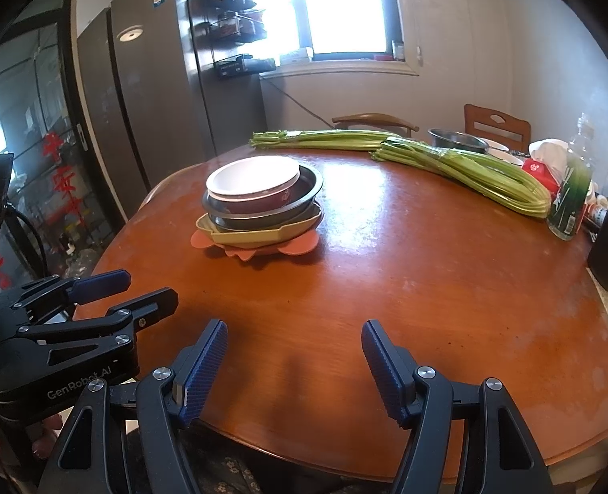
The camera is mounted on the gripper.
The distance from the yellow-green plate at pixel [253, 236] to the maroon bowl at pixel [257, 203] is 1.3 inches.
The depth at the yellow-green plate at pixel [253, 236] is 9.3 inches.
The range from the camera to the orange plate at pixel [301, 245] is 10.0 inches.
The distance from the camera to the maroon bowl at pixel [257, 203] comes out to 9.4 inches.
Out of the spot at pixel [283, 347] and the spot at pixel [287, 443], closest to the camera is the spot at pixel [287, 443].
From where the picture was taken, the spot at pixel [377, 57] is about 41.1 inches away.
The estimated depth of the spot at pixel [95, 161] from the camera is 45.1 inches.
